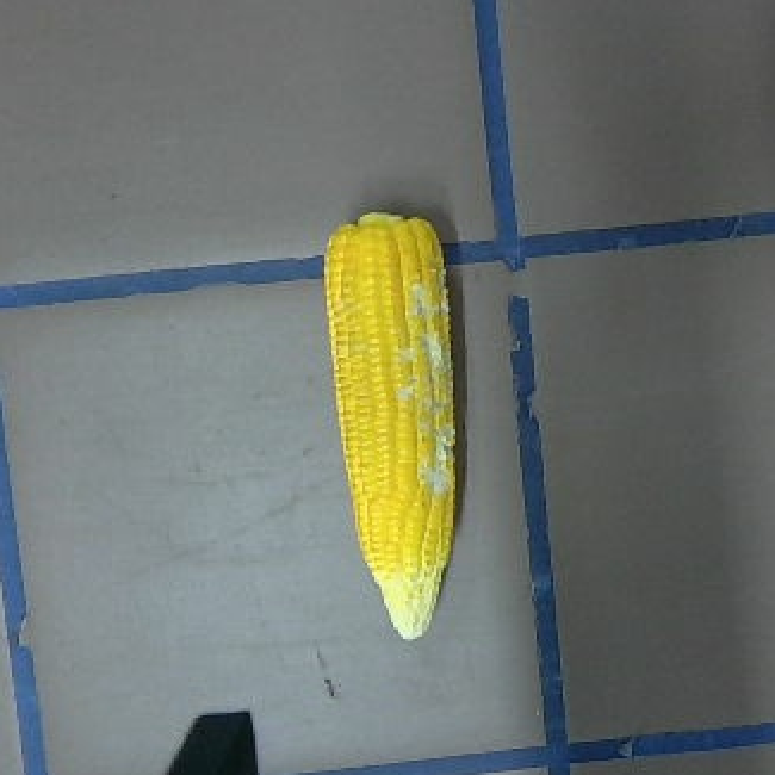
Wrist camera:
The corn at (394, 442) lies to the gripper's left.
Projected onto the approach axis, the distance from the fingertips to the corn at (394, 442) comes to 308 millimeters.
